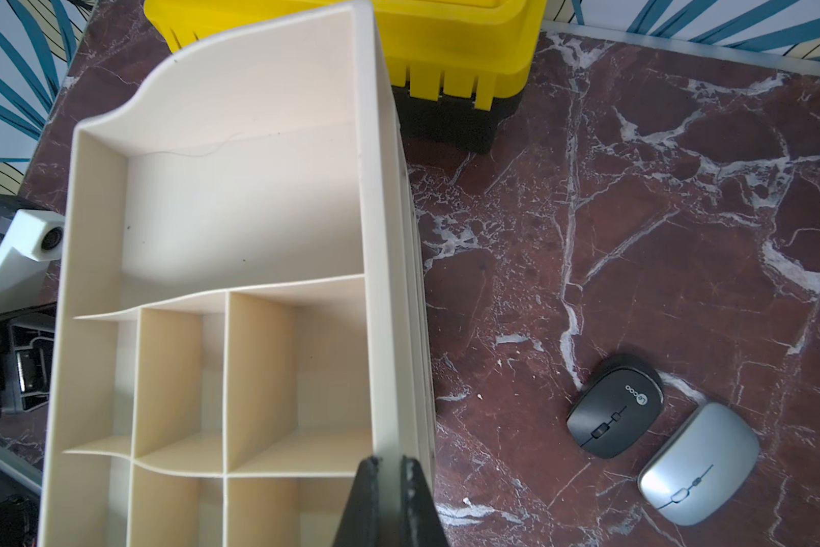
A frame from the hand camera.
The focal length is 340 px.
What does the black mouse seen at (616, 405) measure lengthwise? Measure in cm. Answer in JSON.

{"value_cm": 9.9}

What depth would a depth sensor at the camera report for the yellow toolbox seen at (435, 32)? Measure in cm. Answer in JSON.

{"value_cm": 25.0}

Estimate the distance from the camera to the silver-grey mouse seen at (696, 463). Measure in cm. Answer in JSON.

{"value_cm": 31.2}

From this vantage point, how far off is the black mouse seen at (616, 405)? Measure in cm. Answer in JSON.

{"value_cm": 32.4}

